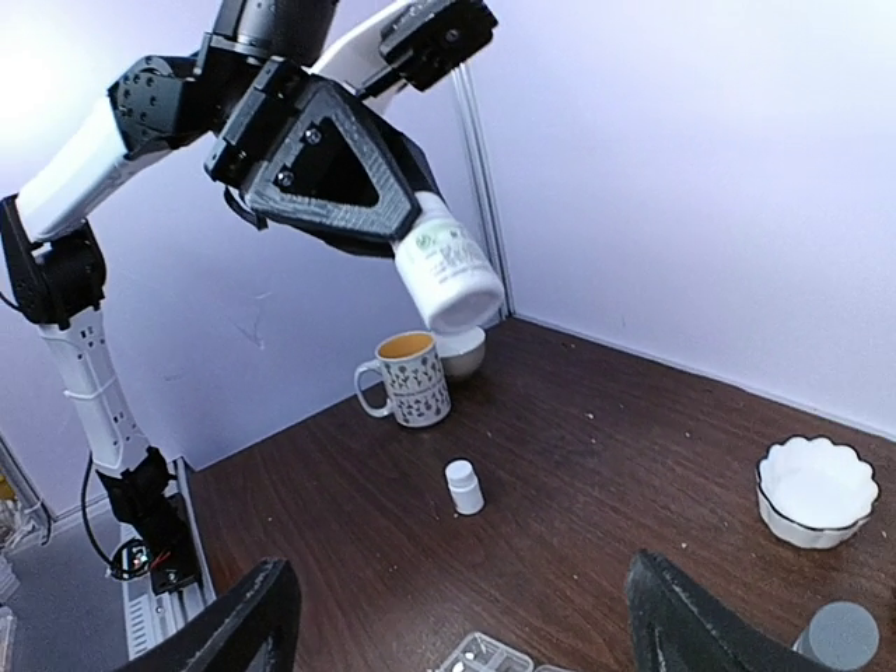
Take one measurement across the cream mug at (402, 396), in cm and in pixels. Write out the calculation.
Real size ≈ 13.3 cm
Edges: (389, 339), (410, 428)
Size in the image = √((410 - 389)² + (428 - 339)²) = 91 px
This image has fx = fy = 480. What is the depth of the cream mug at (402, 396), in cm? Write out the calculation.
Distance from the camera = focal length × real size / size in the image = 480 × 13.3 / 91 = 70.2 cm
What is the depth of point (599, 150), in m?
0.688
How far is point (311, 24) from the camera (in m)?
0.220
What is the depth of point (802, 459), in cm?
40.9
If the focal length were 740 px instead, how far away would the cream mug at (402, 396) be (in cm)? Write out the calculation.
Distance from the camera = focal length × real size / size in the image = 740 × 13.3 / 91 = 108.2 cm
